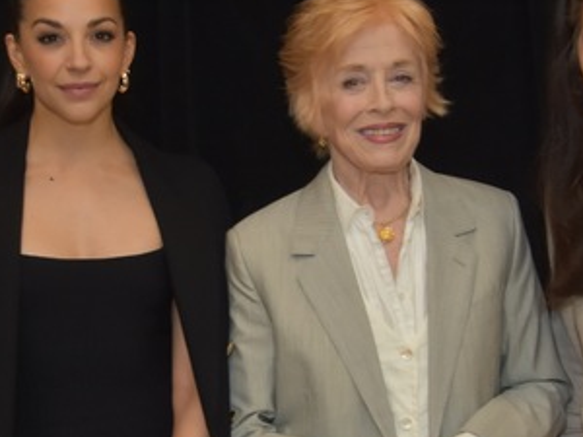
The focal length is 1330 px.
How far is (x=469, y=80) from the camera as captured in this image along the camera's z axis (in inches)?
138

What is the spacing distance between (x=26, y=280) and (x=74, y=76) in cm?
39

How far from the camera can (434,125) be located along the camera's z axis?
3502 mm

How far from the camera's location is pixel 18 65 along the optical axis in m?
2.58

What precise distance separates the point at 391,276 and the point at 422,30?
47cm

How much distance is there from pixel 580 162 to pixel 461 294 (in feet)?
1.08

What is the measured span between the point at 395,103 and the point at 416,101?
5cm

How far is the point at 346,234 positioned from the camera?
8.06 ft

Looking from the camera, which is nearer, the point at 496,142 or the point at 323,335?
the point at 323,335

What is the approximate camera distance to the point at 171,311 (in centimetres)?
249

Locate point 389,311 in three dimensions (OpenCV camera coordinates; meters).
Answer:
(0.18, 0.17, 2.40)

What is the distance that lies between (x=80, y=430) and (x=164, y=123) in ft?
3.63

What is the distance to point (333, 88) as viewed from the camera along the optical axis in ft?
8.13

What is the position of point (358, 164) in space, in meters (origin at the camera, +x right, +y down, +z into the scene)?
(0.12, -0.10, 2.46)

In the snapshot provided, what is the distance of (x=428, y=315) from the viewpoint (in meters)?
2.39

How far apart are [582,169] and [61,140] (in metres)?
0.98

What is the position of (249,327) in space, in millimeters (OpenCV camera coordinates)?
(-77, 200, 2437)

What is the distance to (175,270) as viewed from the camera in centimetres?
245

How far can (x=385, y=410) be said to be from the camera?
2.34 meters

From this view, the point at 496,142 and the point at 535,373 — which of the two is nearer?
the point at 535,373

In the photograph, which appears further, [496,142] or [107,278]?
[496,142]
